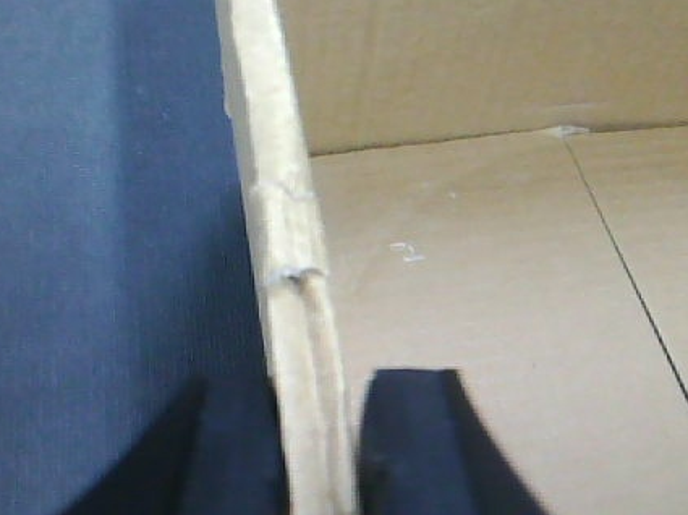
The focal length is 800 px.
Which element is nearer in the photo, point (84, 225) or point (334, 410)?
point (334, 410)

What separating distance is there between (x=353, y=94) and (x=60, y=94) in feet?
0.606

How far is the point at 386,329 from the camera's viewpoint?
0.326 meters

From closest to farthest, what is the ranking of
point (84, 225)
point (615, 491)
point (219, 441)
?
point (219, 441) → point (615, 491) → point (84, 225)

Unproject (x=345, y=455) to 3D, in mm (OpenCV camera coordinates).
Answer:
(0, 22, 90)

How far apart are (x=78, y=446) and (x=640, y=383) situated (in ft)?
0.733

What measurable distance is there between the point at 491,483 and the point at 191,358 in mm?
295

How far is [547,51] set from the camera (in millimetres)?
319

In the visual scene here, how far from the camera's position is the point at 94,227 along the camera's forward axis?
387mm

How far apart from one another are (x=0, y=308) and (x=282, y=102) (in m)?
0.303

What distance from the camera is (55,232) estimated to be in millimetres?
385

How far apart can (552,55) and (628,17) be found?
3.1 centimetres

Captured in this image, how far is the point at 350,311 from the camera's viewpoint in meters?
0.312

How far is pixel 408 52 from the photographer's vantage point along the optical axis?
30.7 cm

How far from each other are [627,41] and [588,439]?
0.157 meters

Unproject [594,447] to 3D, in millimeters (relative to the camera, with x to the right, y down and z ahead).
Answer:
(94, 71, 315)

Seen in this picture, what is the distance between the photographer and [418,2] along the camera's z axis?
0.931 feet

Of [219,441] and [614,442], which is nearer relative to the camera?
[219,441]

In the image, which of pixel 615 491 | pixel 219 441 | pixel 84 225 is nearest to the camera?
pixel 219 441

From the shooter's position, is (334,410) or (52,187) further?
(52,187)

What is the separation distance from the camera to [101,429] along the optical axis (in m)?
0.322

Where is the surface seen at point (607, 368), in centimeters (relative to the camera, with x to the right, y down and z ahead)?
(10.5, 4.4, 33.0)

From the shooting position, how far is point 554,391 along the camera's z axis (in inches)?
12.80
